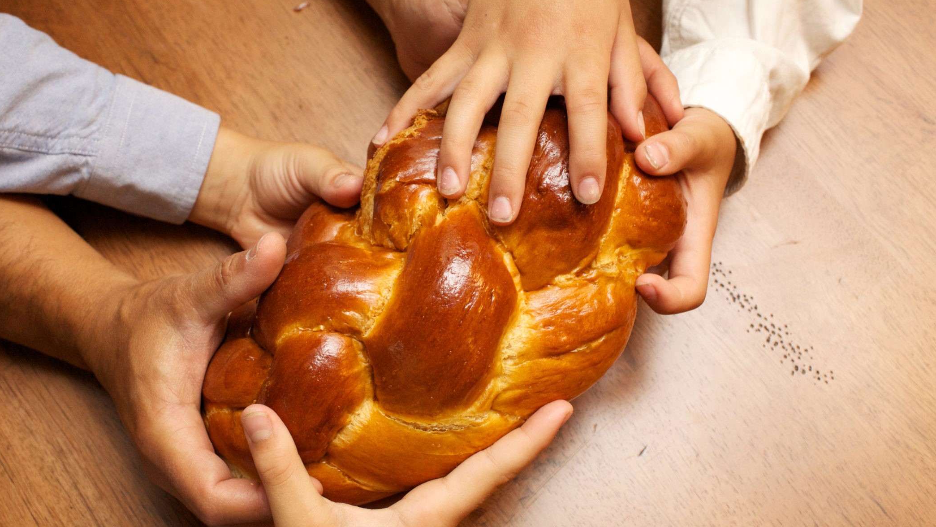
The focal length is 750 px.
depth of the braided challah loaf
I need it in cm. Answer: 30.5 centimetres.
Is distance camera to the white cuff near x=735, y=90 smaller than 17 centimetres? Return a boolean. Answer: False
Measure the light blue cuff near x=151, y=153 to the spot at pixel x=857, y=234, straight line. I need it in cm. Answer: 42.0 centimetres.
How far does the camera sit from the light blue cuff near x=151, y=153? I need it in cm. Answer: 43.8 centimetres.
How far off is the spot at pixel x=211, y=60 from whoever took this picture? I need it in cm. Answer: 48.6 centimetres.
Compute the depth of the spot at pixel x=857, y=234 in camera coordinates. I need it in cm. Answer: 44.9 centimetres.
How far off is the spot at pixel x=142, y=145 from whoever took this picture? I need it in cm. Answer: 43.5 centimetres.
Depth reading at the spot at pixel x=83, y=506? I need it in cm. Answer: 42.7 centimetres.
